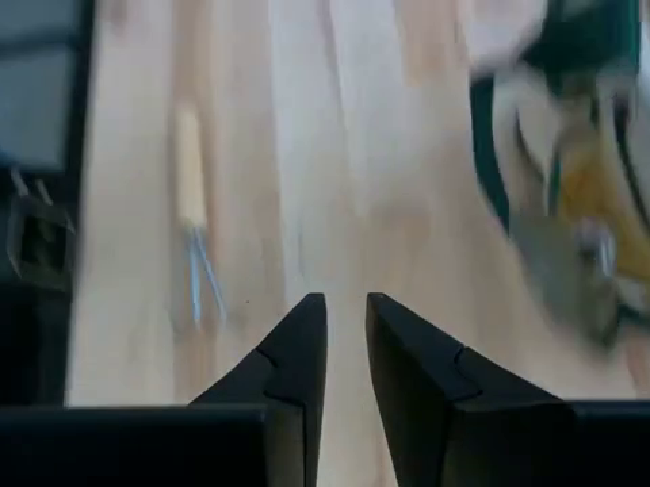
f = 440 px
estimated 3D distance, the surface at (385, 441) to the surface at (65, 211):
256 millimetres
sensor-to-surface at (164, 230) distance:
287 millimetres
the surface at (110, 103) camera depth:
323 millimetres
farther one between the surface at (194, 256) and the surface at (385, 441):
the surface at (194, 256)
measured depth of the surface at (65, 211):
300 millimetres
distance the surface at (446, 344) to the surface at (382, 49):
271 millimetres
